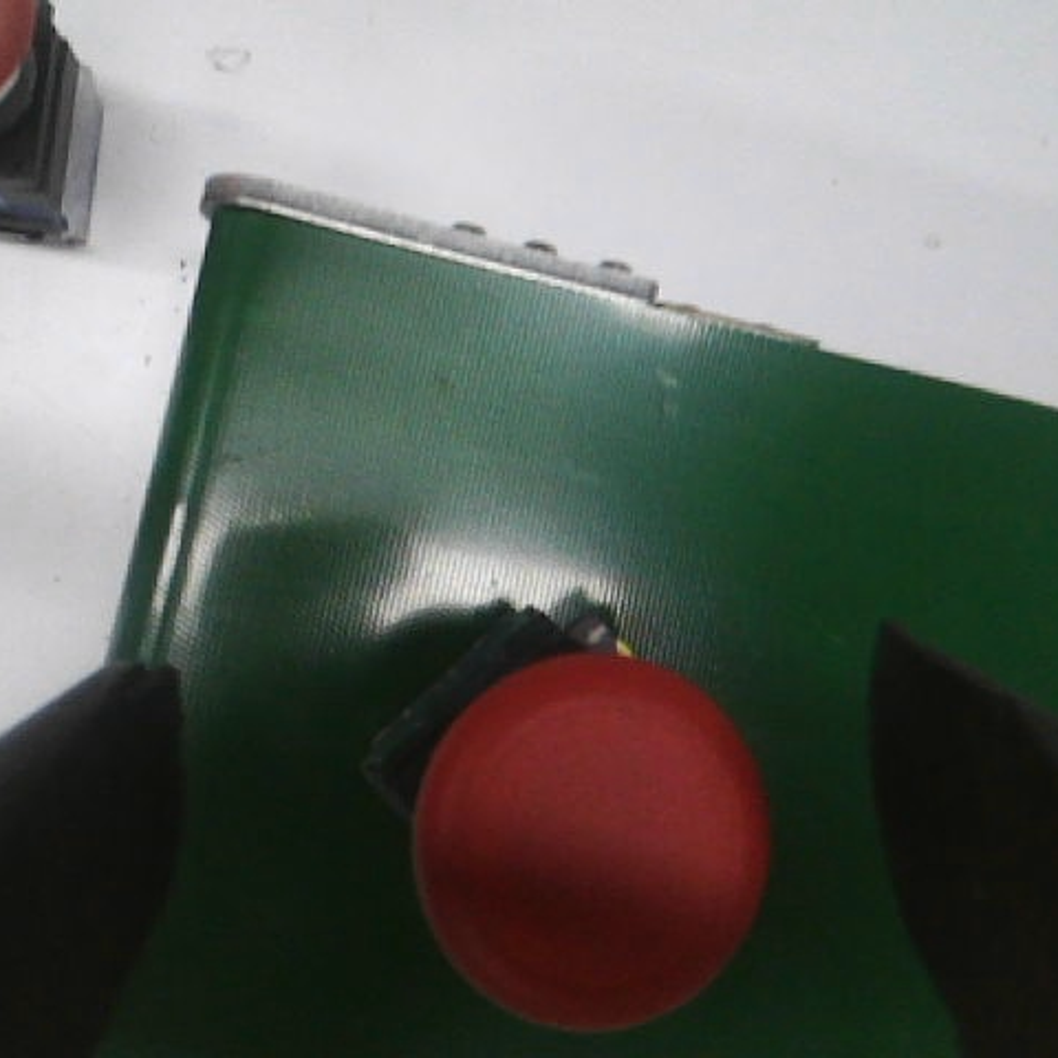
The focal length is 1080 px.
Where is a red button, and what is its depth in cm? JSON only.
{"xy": [594, 832], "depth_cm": 11.4}
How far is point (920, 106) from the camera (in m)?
0.287
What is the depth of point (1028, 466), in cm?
20.6
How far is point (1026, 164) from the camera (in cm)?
29.1
